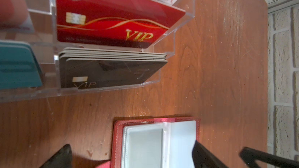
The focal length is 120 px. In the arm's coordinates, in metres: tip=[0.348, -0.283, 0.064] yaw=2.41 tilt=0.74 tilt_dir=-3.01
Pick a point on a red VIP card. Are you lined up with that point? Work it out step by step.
Red VIP card: pixel (112, 19)
Spot straight below the gripper: (107, 131)
Error right in the image ≈ -0.020 m (as if seen from straight overhead; perspective puts the point's pixel right of the landing spot)
Error up in the image ≈ 0.088 m
Image right, in the arm's axes = (cos(yaw), sin(yaw)) = (cos(2.41), sin(2.41)) = (-0.744, 0.668)
Image up, in the arm's axes = (-sin(yaw), cos(yaw)) = (-0.668, -0.744)
Move = error right · image right + error up · image up = -0.020 · (-0.744, 0.668) + 0.088 · (-0.668, -0.744) = (-0.044, -0.079) m
Target = tip + move = (0.348, -0.283) + (-0.044, -0.079) = (0.304, -0.362) m
Length of the move = √((-0.044)² + (-0.079)²) = 0.090 m
Lined up (within 0.02 m)? 0.090 ≥ 0.02, so no
